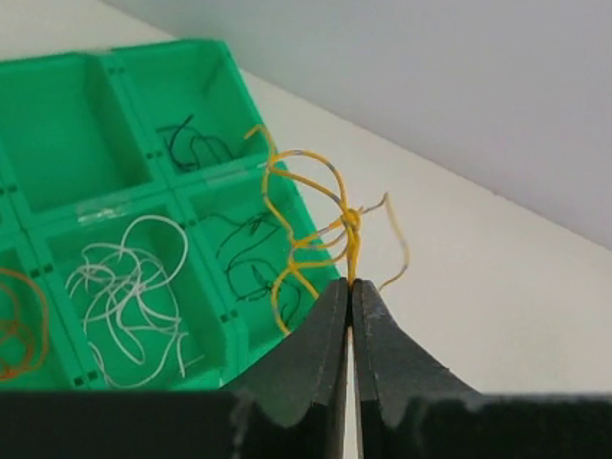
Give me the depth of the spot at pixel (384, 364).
around 87 mm
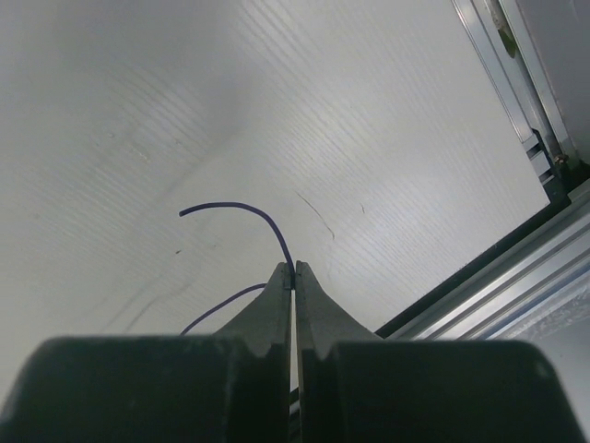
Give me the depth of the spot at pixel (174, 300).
around 261 mm
